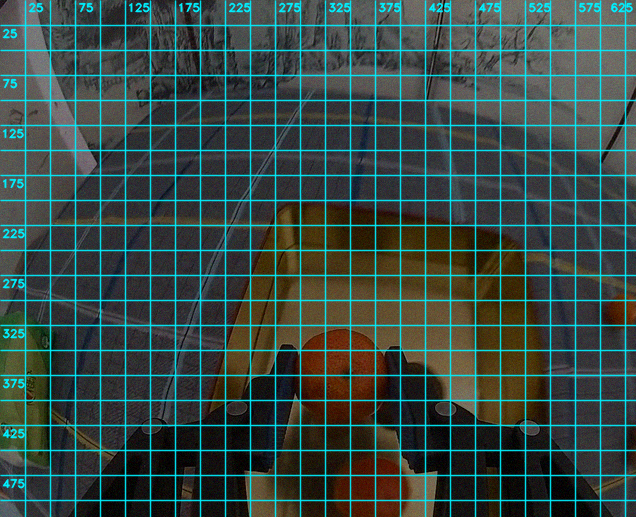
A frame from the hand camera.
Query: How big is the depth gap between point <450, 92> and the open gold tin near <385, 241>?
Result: Point <450, 92> is 11.0 in farther back.
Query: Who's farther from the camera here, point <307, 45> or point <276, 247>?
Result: Point <307, 45> lies farther out.
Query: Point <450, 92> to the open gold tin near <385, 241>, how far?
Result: 19.4 in or so.
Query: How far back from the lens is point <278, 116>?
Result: Approximately 15.0 in.
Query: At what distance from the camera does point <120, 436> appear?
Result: Estimated at 5.6 in.
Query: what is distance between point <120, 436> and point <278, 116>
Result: approx 16.5 in
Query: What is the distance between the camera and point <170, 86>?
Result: Close to 20.9 in.
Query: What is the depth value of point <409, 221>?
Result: The depth is 7.5 in.
